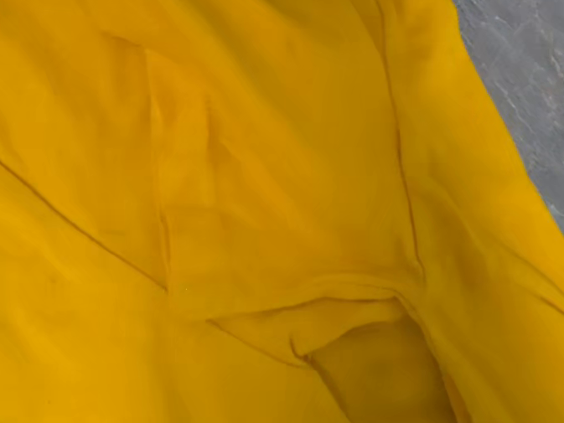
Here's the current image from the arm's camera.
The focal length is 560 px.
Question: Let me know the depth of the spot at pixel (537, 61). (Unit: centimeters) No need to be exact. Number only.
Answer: 27

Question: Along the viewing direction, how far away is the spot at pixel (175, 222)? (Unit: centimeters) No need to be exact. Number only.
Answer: 20

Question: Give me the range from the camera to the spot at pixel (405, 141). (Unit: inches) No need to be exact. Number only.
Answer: 9

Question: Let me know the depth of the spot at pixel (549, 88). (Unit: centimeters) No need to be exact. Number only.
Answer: 27

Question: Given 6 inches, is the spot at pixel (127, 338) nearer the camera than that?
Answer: no

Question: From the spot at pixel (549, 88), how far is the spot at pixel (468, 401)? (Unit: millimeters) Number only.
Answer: 149

